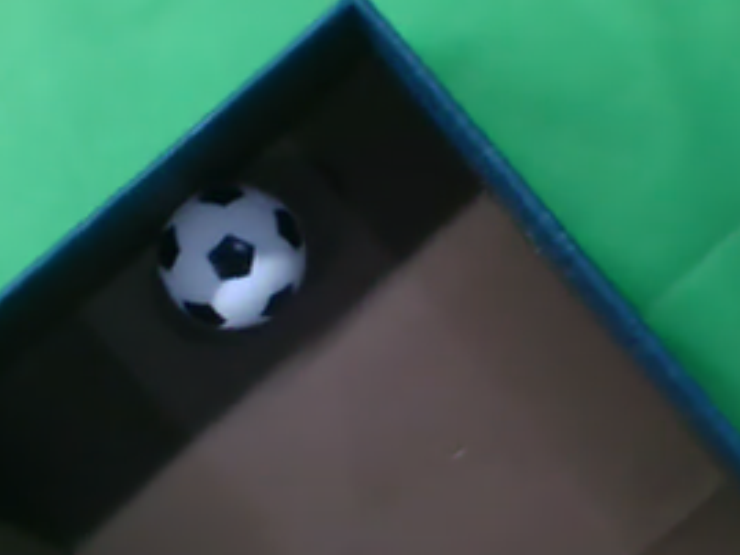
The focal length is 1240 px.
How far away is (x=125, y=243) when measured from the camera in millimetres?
294

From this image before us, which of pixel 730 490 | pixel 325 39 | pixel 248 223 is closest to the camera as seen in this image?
pixel 325 39

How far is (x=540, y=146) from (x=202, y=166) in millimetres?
92

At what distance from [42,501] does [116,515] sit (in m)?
0.019

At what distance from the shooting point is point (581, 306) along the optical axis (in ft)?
1.040

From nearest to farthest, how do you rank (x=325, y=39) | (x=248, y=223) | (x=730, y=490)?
(x=325, y=39) < (x=248, y=223) < (x=730, y=490)

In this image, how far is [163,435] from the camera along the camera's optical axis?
32.1cm

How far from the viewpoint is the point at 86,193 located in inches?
12.91

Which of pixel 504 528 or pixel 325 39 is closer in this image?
pixel 325 39

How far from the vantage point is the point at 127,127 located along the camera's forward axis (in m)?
0.327

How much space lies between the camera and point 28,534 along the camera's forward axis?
0.312 meters

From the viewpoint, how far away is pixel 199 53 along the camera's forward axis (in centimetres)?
32.6

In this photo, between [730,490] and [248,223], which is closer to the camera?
[248,223]

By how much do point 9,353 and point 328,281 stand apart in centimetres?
8.1

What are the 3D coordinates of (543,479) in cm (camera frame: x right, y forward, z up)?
(4.4, 31.7, -5.2)

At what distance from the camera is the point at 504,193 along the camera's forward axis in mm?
279

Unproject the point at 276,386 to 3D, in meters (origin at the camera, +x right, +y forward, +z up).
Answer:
(-0.024, 0.320, -0.028)

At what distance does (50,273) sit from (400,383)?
97 mm

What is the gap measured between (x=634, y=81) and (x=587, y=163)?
2.5 centimetres

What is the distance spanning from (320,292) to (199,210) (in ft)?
0.149

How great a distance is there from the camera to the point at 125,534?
32.2cm

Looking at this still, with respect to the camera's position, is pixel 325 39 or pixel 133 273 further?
pixel 133 273

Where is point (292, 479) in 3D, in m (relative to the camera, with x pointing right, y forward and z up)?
(-0.020, 0.320, -0.052)
